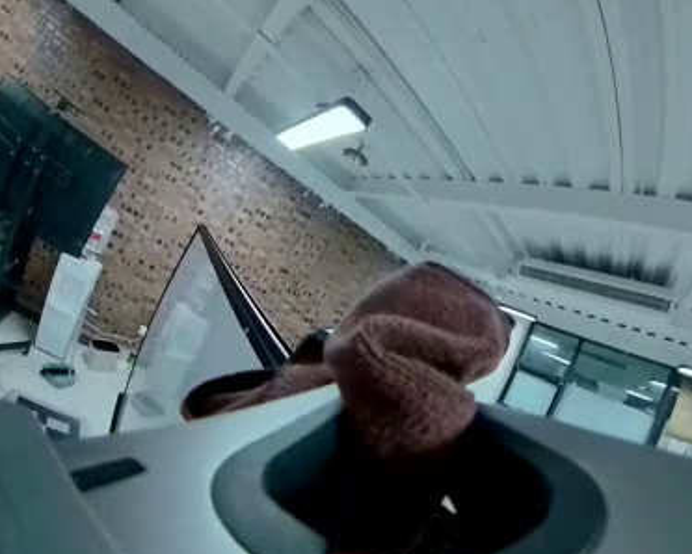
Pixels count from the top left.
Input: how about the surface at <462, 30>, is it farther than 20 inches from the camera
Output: Yes.
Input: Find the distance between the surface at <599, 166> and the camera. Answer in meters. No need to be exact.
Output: About 0.98 meters.
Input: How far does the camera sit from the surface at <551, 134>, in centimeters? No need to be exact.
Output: Around 103 centimeters.
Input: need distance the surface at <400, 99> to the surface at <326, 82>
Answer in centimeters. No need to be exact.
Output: My estimate is 60 centimeters.
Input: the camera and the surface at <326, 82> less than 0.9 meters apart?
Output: No.
